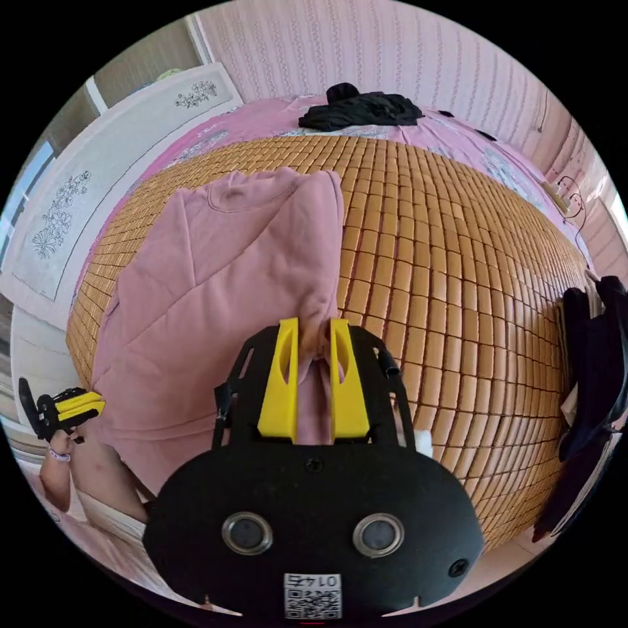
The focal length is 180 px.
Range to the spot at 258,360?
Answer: 9 cm
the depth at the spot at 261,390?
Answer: 7 cm
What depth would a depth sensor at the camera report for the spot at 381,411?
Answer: 6 cm
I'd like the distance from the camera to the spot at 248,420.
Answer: 6 cm
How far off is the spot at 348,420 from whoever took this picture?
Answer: 6 cm
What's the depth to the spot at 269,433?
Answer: 6 cm
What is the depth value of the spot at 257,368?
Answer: 8 cm
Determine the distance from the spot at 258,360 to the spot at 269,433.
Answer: 4 cm
